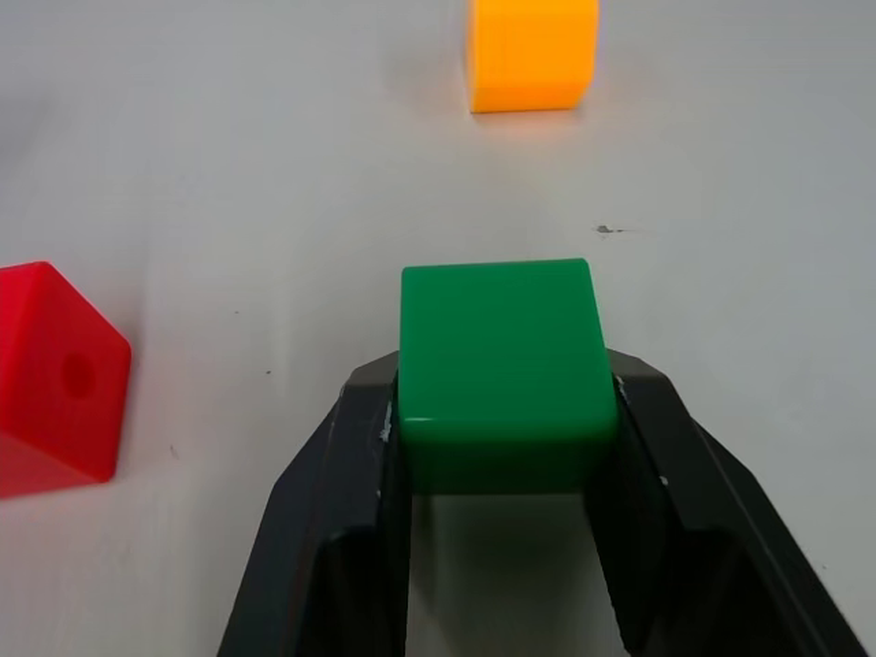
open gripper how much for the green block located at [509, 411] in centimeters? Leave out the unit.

2.8

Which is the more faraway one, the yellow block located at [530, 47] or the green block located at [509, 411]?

yellow block

